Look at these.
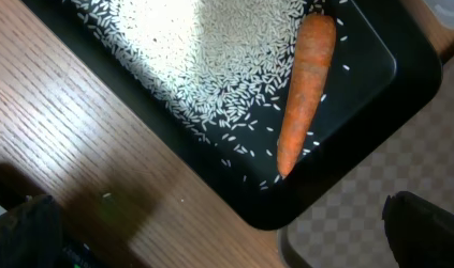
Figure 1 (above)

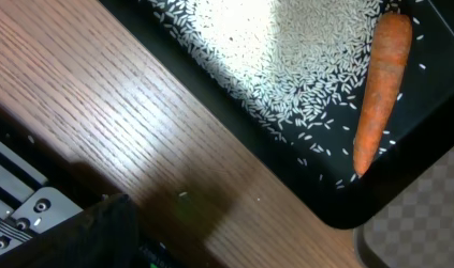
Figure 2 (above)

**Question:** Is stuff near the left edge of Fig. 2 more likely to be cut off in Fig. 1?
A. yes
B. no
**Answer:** A. yes

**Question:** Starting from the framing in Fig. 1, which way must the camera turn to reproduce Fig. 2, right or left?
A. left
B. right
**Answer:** A. left

